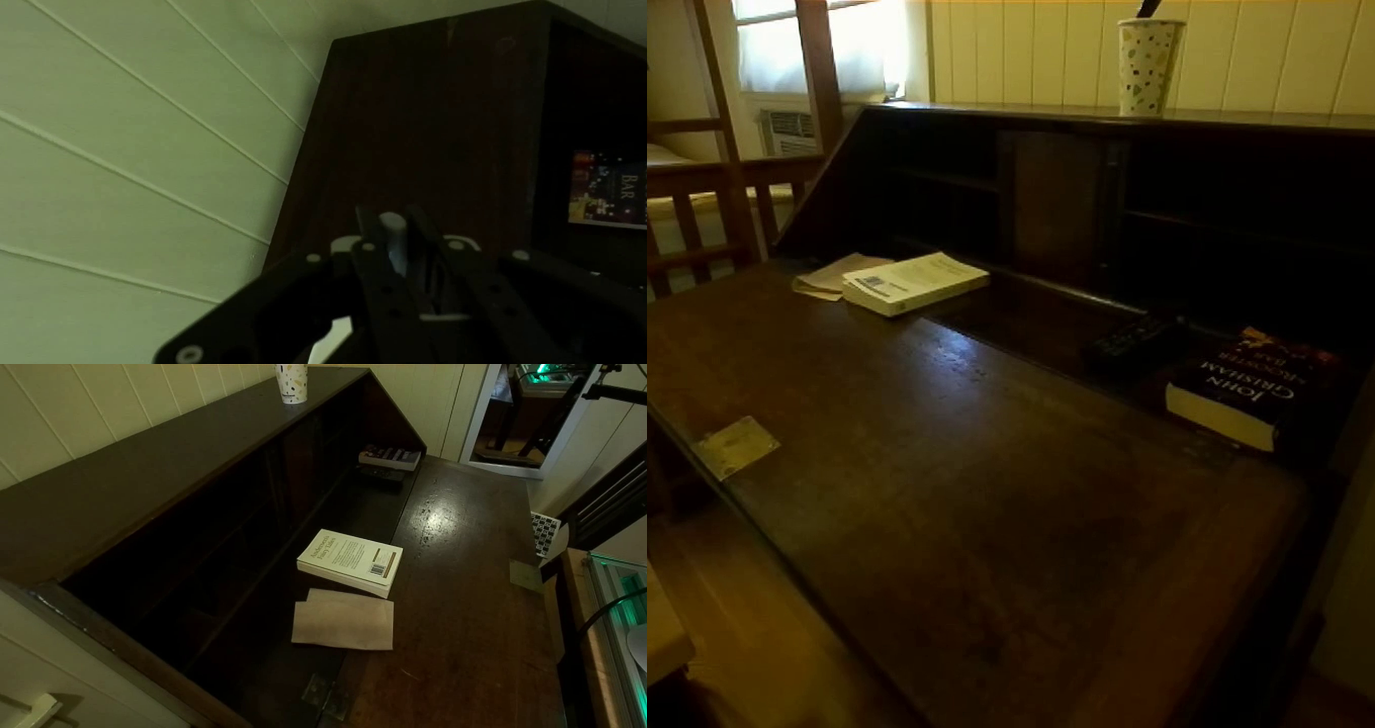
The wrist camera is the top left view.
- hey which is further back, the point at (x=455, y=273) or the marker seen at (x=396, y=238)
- The marker seen at (x=396, y=238)
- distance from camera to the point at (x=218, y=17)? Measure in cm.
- 43.2cm
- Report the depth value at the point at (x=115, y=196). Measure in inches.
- 13.7in
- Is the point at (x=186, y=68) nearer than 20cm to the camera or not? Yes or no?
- No
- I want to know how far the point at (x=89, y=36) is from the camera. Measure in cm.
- 32.3cm
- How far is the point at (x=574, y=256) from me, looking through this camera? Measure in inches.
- 20.4in
